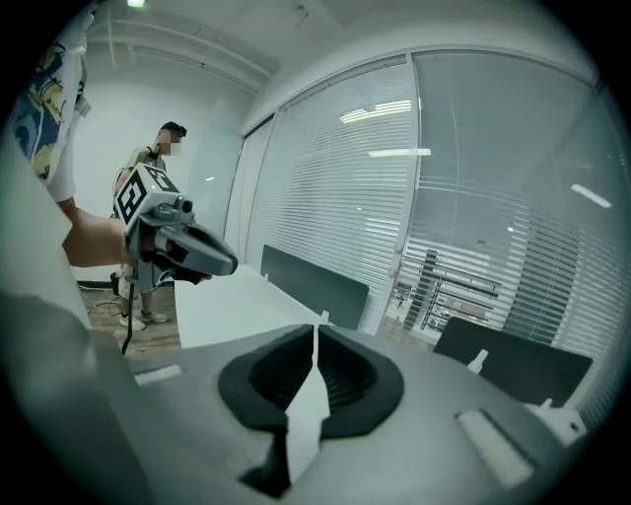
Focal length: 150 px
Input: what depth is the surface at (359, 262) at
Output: 64.5 cm.
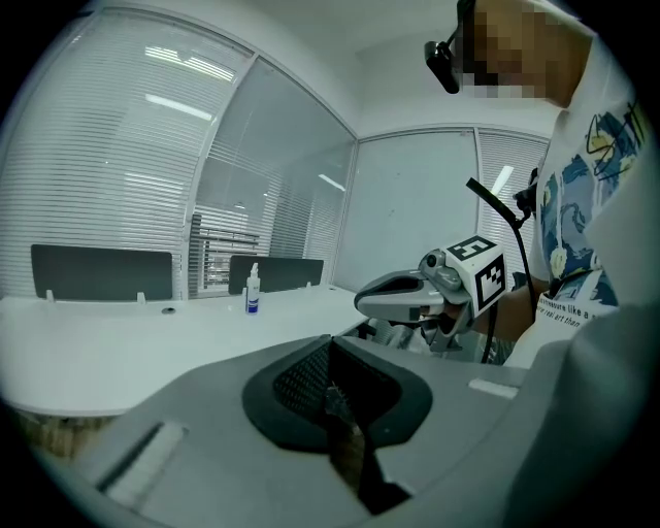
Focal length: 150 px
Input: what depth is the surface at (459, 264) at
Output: 16.7 cm.
